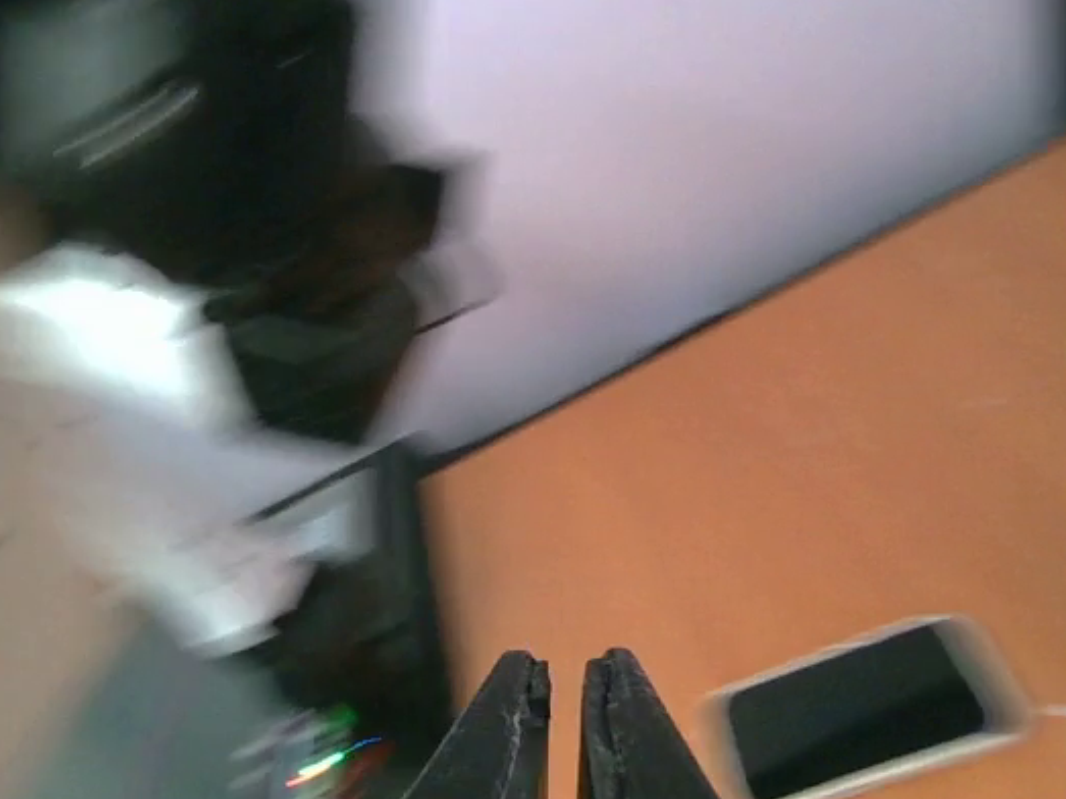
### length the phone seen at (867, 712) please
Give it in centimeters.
16 centimeters

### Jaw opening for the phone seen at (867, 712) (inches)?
3 inches

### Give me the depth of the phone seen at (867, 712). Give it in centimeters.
43 centimeters

